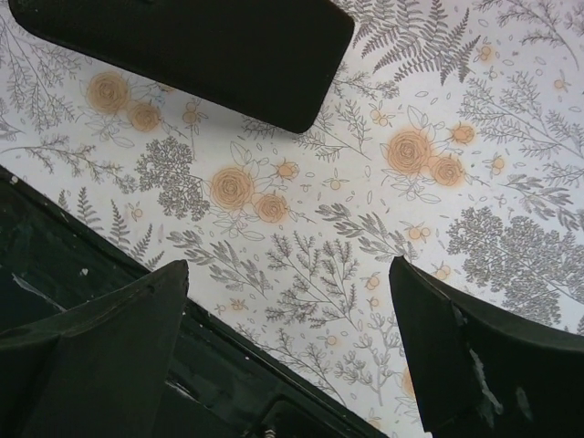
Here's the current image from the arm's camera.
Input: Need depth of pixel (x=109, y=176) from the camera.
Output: 33.5 centimeters from the camera.
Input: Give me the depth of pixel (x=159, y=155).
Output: The camera is 33.6 centimeters from pixel (x=159, y=155).
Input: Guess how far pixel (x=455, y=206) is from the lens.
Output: I'd estimate 34.3 centimeters.
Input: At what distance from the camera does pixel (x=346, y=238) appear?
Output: It's about 34.1 centimeters away.
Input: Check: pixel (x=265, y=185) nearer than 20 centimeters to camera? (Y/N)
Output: N
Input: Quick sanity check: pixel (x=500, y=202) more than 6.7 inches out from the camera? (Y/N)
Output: Y
